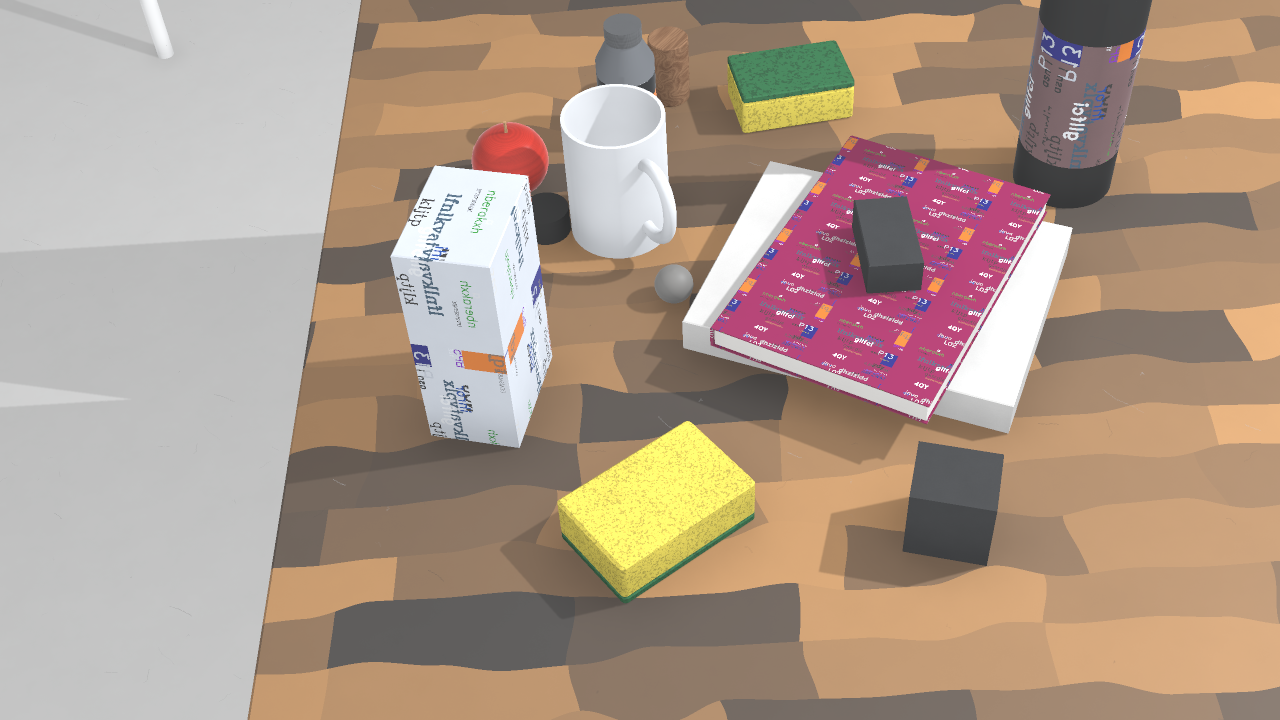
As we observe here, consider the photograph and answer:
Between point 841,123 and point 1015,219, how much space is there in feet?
0.703

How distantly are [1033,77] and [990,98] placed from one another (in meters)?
0.152

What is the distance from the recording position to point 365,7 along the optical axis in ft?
4.683

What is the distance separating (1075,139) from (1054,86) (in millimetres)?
47

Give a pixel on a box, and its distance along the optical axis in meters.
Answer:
[474, 304], 0.950 meters

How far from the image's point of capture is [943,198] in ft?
3.716

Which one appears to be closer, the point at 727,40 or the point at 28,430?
the point at 727,40

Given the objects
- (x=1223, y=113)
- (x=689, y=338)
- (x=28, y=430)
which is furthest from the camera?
(x=28, y=430)

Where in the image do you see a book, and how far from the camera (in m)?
(884, 333), 1.041 m

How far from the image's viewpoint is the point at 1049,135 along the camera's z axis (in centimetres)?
114.6

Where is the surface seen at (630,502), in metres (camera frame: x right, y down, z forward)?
(-0.006, 0.090, 0.962)

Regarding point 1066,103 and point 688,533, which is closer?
point 688,533

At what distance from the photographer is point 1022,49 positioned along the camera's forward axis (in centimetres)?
133.2

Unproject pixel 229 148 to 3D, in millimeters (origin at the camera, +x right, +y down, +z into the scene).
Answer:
(-676, -348, 2517)

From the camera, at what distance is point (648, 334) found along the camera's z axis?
3.661 ft

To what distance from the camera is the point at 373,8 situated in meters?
1.425

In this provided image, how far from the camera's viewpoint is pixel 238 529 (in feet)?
6.464

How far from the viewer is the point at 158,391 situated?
2.146 m

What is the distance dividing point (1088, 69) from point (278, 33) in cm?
194.6
